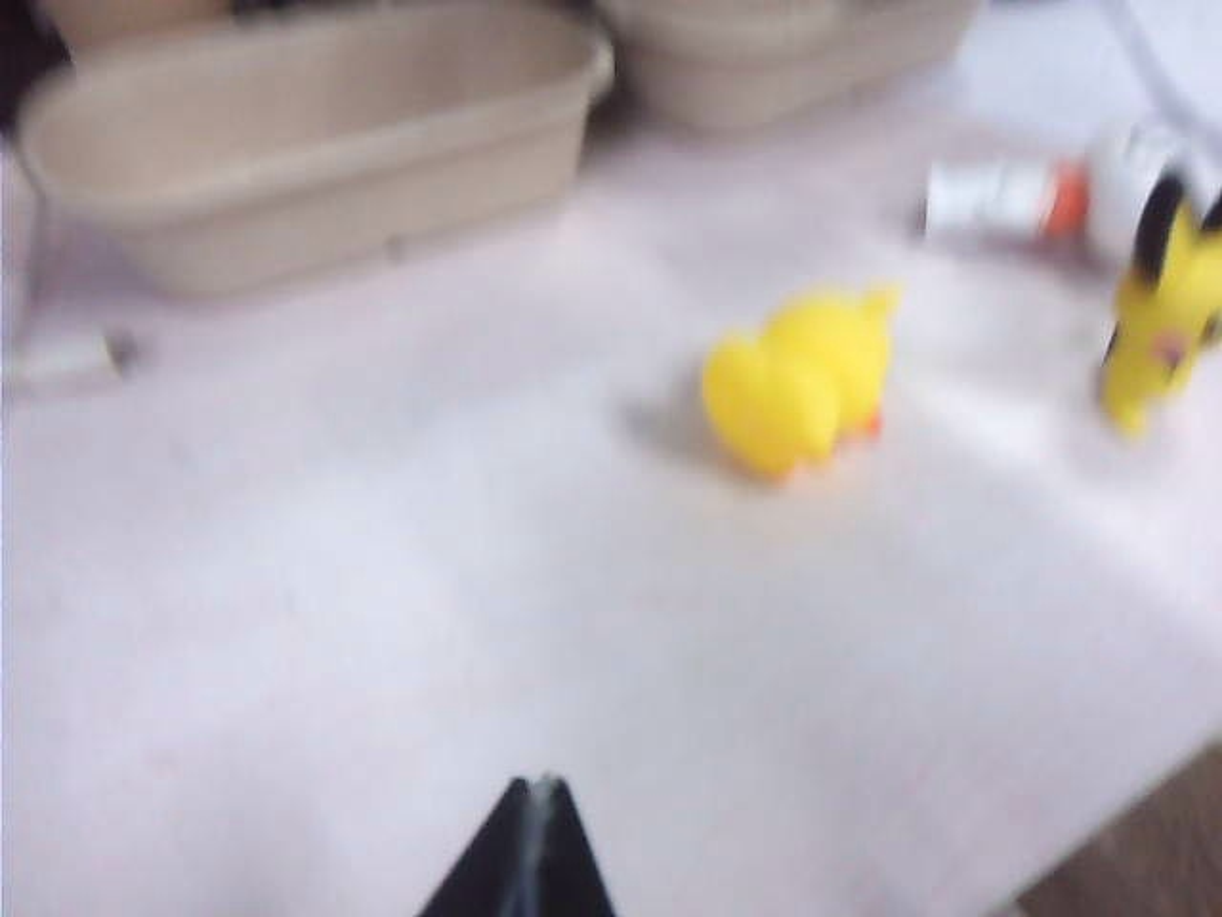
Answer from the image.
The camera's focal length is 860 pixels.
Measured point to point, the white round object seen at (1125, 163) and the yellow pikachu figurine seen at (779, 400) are 0.15 metres apart.
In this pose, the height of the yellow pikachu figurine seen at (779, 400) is 0.04 metres.
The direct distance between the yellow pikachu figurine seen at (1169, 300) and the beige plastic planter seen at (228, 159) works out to 0.31 metres.
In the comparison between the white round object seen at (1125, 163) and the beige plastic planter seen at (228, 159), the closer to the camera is the white round object.
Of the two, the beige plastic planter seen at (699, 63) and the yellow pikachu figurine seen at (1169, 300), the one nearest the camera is the yellow pikachu figurine.
